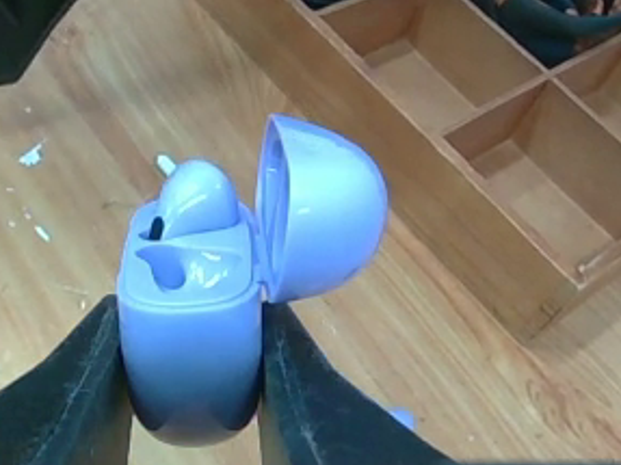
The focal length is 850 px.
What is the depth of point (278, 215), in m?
0.118
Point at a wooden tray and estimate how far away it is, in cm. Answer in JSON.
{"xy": [539, 178], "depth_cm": 42.6}
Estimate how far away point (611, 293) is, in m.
0.396
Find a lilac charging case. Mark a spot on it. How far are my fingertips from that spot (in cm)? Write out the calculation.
Where the fingertips would meet: pixel (197, 321), depth ≈ 14.9 cm
Lilac charging case: pixel (193, 290), depth ≈ 11.5 cm
Ahead = object depth - fingertip depth = 11.5 - 14.9 = -3.4 cm
Right of the fingertips ≈ 0.1 cm
Down from the fingertips ≈ -0.9 cm
Total distance = √(ahead² + right² + down²) = √((-3.4)² + 0.1² + (-0.9)²) = 3.5 cm
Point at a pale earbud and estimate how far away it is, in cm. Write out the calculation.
Position in the image: (200, 204)
Edge pixels: (159, 204), (233, 189)
Span in the image = √((233 - 159)² + (204 - 189)²) = 76 px
True span ≈ 1.2 cm
Depth = focal length · true span / span in the image = 850 · 1.2 / 76 = 13.4 cm
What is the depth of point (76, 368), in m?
0.109
